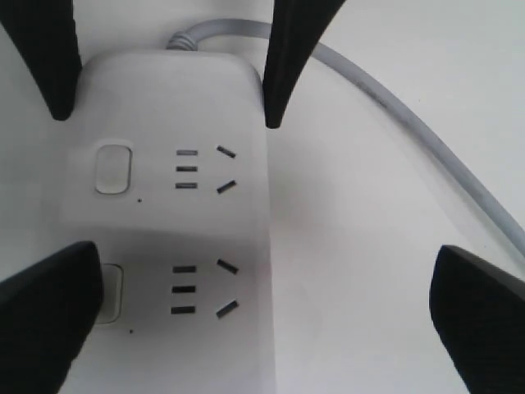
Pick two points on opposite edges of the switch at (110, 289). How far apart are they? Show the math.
Actual size: about 1.9 cm
Edge pixels: (108, 323), (113, 263)
Size in pixels = sqrt((113 - 108)^2 + (323 - 263)^2) = 60 px
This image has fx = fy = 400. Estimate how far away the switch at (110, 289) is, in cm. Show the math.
Depth = focal length * actual size / size in pixels = 400 * 1.9 / 60 = 12.7 cm
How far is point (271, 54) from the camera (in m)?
0.15
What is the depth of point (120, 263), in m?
0.14
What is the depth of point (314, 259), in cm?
17.6
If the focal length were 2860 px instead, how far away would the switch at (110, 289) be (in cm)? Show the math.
Depth = focal length * actual size / size in pixels = 2860 * 1.9 / 60 = 90.6 cm
